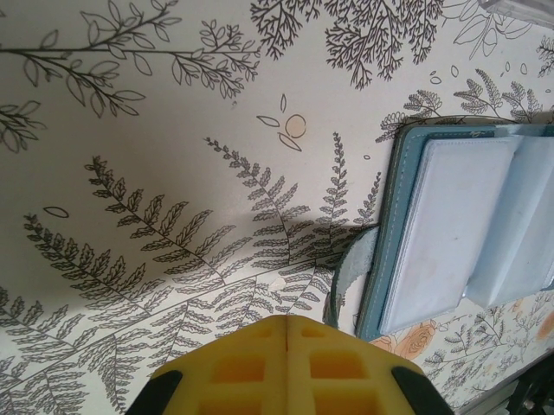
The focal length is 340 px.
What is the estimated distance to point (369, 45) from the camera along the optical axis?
10.5cm

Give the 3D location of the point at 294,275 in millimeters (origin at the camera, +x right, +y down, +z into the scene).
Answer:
(6, 26, 128)

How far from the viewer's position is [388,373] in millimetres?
62

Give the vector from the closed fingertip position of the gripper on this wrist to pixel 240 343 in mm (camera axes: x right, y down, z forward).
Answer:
(-11, -4, -19)

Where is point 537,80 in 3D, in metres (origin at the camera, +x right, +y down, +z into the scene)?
(0.122, -0.060, 0.158)

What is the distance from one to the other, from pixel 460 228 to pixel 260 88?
0.116 m

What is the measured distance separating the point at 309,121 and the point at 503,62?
9.8 centimetres

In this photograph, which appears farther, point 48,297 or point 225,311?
point 225,311

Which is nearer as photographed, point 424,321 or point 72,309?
point 72,309

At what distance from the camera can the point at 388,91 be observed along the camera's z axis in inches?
4.56

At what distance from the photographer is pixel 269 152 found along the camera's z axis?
103 mm

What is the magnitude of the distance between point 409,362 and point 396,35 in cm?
9.7

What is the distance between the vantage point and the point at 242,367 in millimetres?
73

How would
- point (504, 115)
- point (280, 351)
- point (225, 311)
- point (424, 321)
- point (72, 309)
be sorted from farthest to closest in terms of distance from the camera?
point (424, 321) > point (504, 115) > point (225, 311) > point (72, 309) > point (280, 351)

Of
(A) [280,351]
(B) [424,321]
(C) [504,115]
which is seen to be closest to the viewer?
(A) [280,351]

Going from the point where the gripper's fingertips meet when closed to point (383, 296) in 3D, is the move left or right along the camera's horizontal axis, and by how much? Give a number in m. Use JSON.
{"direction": "right", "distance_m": 0.045}

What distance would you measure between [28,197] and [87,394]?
0.219ft

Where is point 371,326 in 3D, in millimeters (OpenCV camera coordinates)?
(43, 56, 159)

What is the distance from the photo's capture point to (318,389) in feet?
0.193

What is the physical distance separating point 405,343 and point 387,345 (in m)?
0.018

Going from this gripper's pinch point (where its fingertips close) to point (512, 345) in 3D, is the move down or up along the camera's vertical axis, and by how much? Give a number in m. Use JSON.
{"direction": "down", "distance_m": 0.087}

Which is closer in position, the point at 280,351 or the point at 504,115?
the point at 280,351

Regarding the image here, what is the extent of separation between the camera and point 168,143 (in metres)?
0.087

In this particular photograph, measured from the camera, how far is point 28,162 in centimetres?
7.4

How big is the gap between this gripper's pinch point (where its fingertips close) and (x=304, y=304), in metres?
0.045

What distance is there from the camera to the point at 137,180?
8.7cm

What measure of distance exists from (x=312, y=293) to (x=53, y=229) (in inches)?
3.67
